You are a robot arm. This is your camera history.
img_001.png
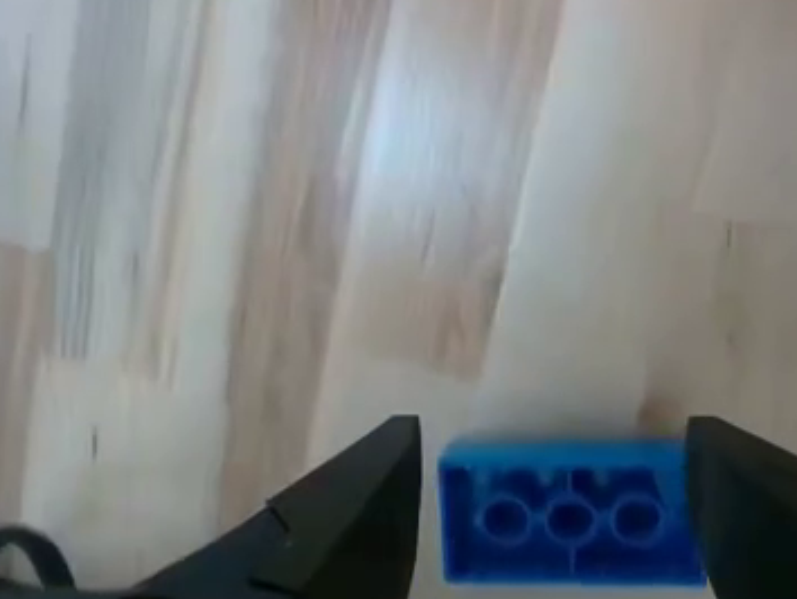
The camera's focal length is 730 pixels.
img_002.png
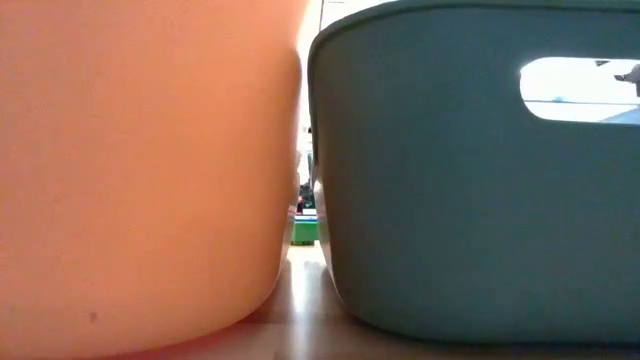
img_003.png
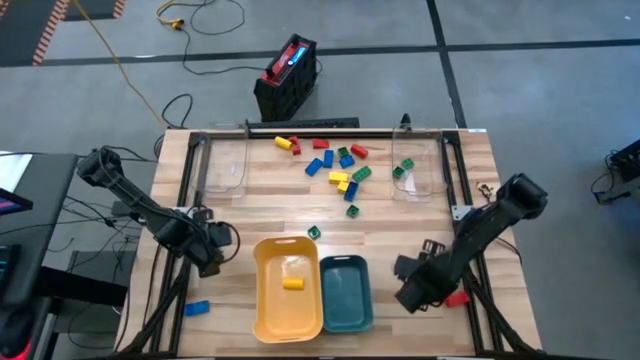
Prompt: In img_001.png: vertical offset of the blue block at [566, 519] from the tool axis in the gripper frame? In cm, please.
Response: down: 5.3 centimetres

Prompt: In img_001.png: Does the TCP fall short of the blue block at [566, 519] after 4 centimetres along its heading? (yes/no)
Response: yes

